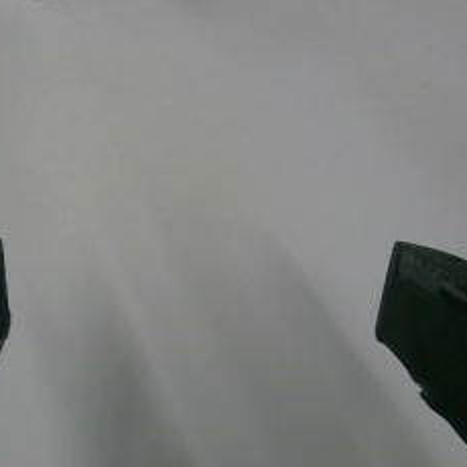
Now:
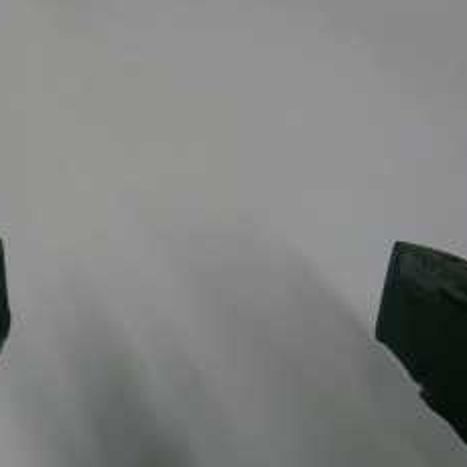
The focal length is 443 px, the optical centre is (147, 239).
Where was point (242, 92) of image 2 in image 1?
[259, 163]
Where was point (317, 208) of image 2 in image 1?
[312, 300]
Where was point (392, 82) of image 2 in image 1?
[403, 172]
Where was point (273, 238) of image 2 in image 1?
[266, 327]
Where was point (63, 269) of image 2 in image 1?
[71, 331]
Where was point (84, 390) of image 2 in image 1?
[78, 457]
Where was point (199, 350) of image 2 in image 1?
[185, 431]
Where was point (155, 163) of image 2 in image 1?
[167, 231]
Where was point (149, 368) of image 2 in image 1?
[138, 443]
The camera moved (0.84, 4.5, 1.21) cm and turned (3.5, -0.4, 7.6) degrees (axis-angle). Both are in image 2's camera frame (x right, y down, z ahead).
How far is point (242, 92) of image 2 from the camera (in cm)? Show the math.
In image 1: (259, 163)
Lens distortion: small
With the camera's turn undone = (259, 163) rotated by (-3.5, 0.4, -7.6) degrees = (252, 176)
Disparity in y = 176 − 92 = 84 px
Pixels from centre = 176 − 239 = -63 px
Depth = (focal length × move down − pixels from centre × move ahead) ÷ disparity = (443 × 4.5 − (-63) × 1.21) ÷ 84 = (1993.5 − (-76.23)) ÷ 84 = 2069.73 ÷ 84 = 24.6 cm
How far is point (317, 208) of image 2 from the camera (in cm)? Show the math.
In image 1: (312, 300)
Lens distortion: small
With the camera's turn undone = (312, 300) rotated by (-3.5, 0.4, -7.6) degrees = (326, 305)
Disparity in y = 305 − 208 = 97 px
Pixels from centre = 305 − 239 = 66 px
Depth = (focal length × move down − pixels from centre × move ahead) ÷ disparity = (443 × 4.5 − 66 × 1.21) ÷ 97 = (1993.5 − 79.86) ÷ 97 = 1913.64 ÷ 97 = 19.7 cm
